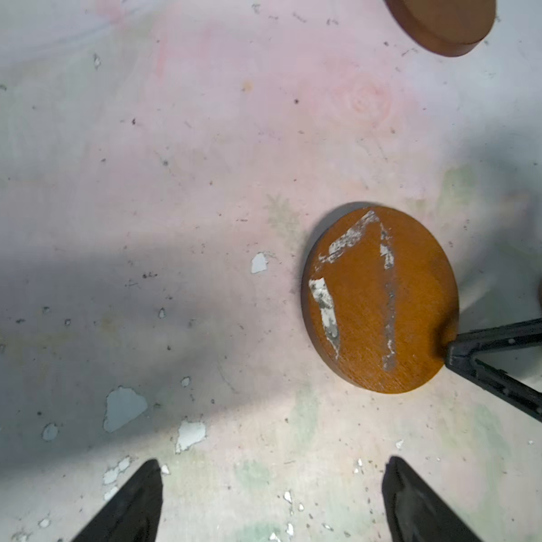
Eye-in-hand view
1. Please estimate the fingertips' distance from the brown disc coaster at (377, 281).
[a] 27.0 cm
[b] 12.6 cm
[b]
